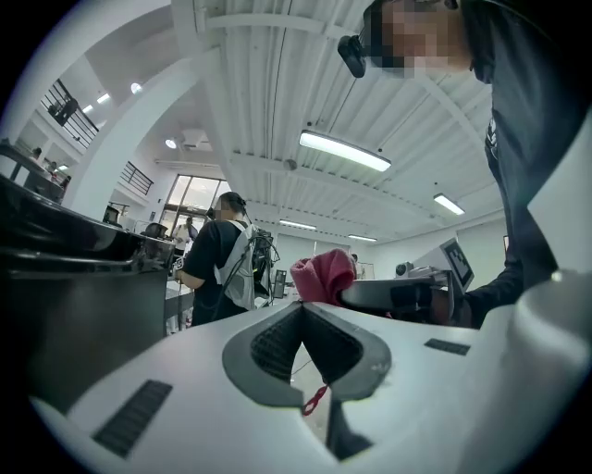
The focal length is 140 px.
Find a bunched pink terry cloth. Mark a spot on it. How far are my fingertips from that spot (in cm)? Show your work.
Where the fingertips would meet: at (308, 297), depth: about 11.0 cm
Bunched pink terry cloth: at (323, 277), depth: about 13.2 cm
Forward = object depth - fingertip depth = 13.2 - 11.0 = 2.2 cm
Right of the fingertips: about 1.5 cm
Down from the fingertips: about -1.0 cm
Distance = sqrt(forward^2 + right^2 + down^2) = sqrt(2.2^2 + 1.5^2 + (-1.0)^2) = 2.8 cm
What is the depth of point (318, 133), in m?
1.344
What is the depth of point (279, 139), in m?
1.813
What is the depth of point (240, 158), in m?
2.149
